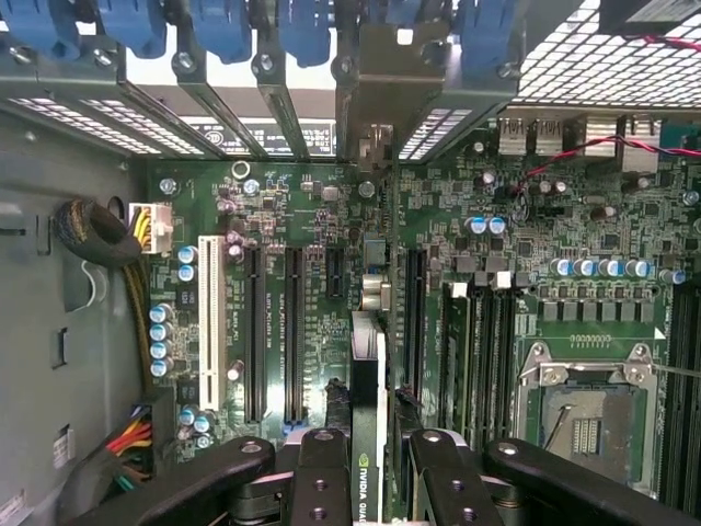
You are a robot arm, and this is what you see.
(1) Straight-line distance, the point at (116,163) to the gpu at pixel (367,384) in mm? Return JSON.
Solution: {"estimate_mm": 156}
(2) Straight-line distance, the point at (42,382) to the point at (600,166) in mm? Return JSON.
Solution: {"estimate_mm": 253}
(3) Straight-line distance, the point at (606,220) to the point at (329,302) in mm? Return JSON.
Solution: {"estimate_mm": 150}
